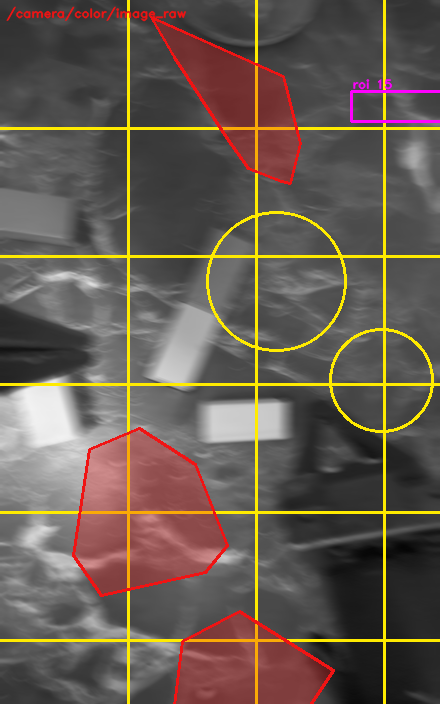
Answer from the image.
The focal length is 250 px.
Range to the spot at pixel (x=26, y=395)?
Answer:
169 mm.
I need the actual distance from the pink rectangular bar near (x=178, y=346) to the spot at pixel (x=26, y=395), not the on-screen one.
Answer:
102 mm.
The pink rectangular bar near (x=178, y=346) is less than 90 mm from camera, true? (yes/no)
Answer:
No.
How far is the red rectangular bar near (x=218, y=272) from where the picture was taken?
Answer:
182 mm.
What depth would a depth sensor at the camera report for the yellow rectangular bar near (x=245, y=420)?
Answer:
188 mm.
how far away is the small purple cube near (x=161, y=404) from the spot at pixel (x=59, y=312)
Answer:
99 mm.
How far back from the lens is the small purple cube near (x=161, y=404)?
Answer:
180 mm.
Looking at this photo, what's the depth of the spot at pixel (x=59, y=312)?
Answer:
183 mm.
